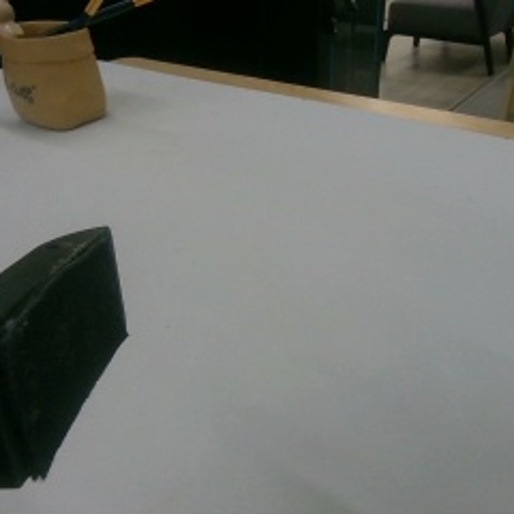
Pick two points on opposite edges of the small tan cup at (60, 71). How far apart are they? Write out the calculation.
Physical size ≈ 7.6 cm
Edge pixels: (7, 85), (95, 63)
Size in the image = √((95 - 7)² + (85 - 63)²) = 91 px
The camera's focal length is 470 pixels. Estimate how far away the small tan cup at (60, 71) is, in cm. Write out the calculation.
Depth = focal length × physical size / size in the image = 470 × 7.6 / 91 = 39.3 cm
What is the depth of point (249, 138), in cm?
39.4
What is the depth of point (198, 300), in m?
0.226
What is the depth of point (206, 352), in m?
0.198
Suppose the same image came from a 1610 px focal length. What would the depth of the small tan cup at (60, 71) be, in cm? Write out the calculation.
Depth = focal length × physical size / size in the image = 1610 × 7.6 / 91 = 134.5 cm
